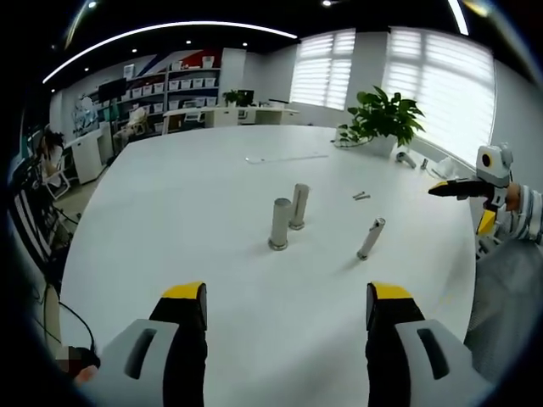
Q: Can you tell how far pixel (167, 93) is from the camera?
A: 3.24 meters
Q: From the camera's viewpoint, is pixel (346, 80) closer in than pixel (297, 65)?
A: yes
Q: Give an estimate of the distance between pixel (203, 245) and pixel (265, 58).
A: 6.14 meters
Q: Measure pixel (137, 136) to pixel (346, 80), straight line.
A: 4.41 meters
